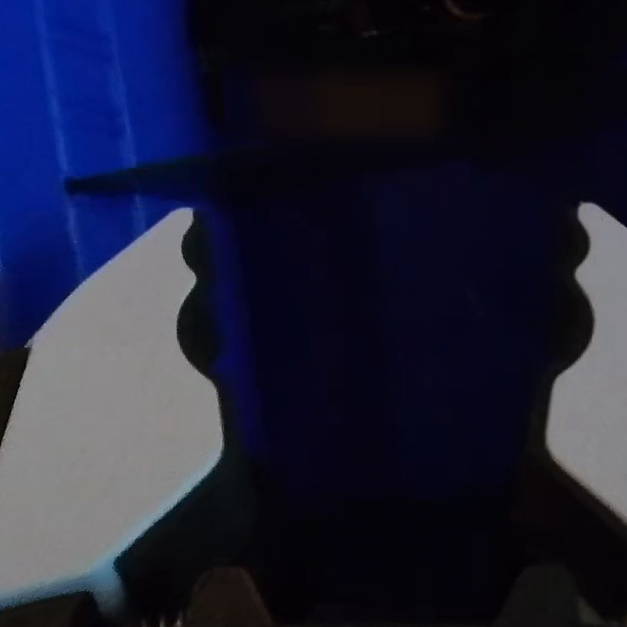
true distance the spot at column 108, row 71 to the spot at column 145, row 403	6 in
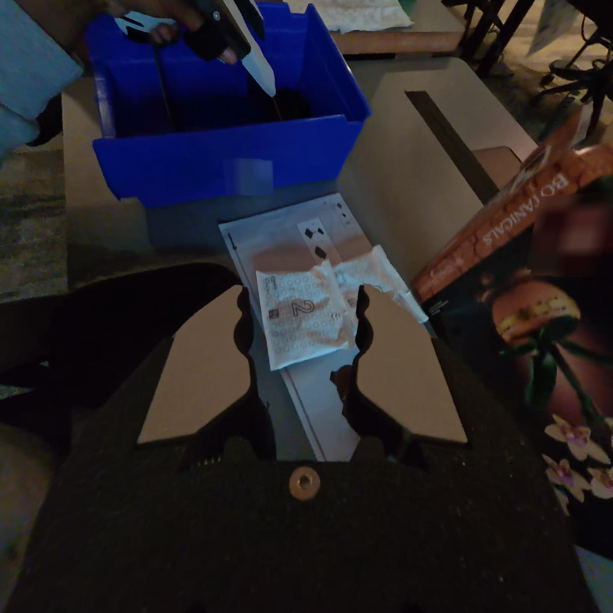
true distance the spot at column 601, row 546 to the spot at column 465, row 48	108 in
